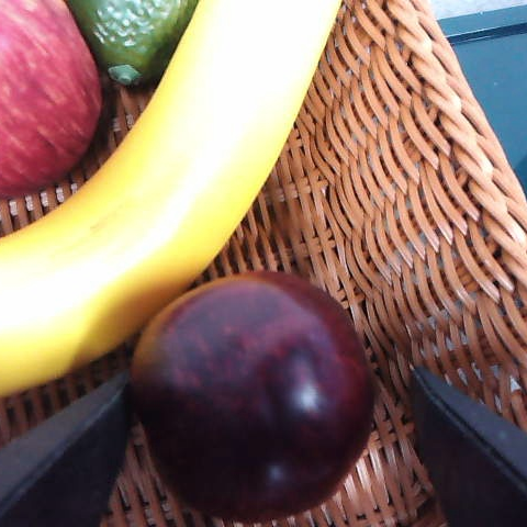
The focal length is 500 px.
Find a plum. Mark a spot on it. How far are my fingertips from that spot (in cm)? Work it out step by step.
Where the fingertips would meet: at (278, 383), depth ≈ 12.3 cm
Plum: at (253, 396), depth ≈ 9.8 cm
Ahead = object depth - fingertip depth = 9.8 - 12.3 = -2.5 cm
Right of the fingertips ≈ -0.5 cm
Down from the fingertips ≈ -0.4 cm
Straight-line distance = √(ahead² + right² + down²) = √((-2.5)² + (-0.5)² + (-0.4)²) = 2.6 cm
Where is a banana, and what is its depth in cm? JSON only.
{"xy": [124, 210], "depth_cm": 13.2}
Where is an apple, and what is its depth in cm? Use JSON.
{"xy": [3, 92], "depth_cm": 12.5}
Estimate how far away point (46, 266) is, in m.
0.122
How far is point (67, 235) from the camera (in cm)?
12.7
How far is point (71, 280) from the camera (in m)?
0.123
